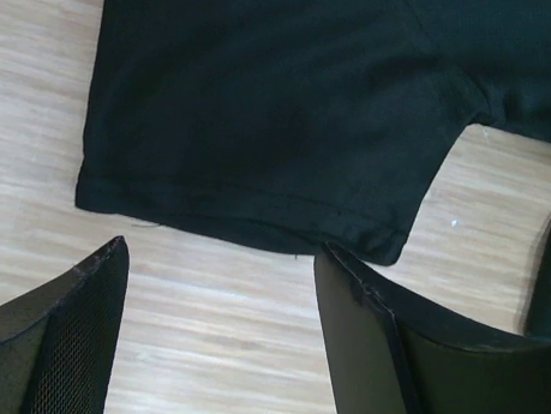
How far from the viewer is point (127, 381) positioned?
21.9cm

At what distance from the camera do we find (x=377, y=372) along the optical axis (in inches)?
3.76

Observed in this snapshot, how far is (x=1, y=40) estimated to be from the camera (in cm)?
16.0

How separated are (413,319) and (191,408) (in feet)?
0.576

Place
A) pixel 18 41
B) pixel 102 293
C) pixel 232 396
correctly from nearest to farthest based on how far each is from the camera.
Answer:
1. pixel 102 293
2. pixel 18 41
3. pixel 232 396

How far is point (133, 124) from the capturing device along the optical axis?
17.6 centimetres

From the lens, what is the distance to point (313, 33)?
0.583 ft

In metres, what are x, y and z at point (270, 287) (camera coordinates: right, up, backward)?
(-0.002, -0.036, -0.216)

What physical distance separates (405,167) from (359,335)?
11.1 centimetres

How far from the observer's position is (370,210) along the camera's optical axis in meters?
0.206

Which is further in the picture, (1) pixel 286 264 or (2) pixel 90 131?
(1) pixel 286 264

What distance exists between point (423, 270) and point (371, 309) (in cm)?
13.7

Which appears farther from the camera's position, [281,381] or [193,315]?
[281,381]

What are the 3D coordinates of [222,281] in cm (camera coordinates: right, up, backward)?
(-2.4, -3.3, -21.0)

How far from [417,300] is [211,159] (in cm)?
10.9

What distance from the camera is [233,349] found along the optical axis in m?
0.224

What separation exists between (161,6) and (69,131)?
59mm

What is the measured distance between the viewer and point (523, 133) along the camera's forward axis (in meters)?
0.207

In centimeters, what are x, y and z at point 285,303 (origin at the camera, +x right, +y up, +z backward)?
(0.4, -4.4, -22.0)

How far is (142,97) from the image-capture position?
0.173 meters

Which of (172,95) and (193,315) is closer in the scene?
(172,95)

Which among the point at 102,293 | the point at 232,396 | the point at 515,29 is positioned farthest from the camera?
the point at 232,396

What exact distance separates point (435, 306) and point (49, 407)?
0.075 metres
